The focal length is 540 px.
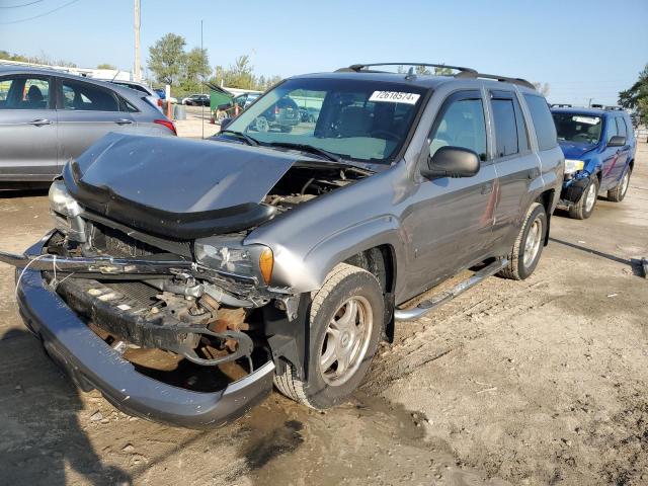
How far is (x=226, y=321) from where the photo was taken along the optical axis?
268 centimetres

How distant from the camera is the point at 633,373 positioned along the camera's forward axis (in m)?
3.95

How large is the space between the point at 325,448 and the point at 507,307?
2.86 metres

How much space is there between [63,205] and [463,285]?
3.07 meters

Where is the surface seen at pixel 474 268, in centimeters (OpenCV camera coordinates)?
(166, 29, 602)

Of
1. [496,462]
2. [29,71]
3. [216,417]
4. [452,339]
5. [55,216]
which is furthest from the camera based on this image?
[29,71]

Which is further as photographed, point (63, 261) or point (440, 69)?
point (440, 69)

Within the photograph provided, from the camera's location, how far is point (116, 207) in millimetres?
2873

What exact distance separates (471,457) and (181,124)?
2521cm

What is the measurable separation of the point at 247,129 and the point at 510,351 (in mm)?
2669

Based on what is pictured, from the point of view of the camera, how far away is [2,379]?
128 inches

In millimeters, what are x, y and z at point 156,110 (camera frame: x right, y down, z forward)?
(-2555, -2014, 8305)

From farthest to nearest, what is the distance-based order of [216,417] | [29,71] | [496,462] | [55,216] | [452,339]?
[29,71] > [452,339] > [55,216] > [496,462] > [216,417]

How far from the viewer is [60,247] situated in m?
3.46

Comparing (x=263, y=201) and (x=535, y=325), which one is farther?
(x=535, y=325)

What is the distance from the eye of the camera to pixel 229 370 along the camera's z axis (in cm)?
329

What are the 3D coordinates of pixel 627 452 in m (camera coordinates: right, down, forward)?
(1.68, 1.16, 3.01)

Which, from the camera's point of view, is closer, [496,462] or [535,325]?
[496,462]

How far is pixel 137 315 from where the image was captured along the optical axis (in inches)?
102

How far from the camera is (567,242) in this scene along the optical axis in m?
7.90

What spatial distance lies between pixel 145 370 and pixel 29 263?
32.1 inches

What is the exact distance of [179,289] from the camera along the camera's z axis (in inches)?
105

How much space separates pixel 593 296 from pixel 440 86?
3079mm
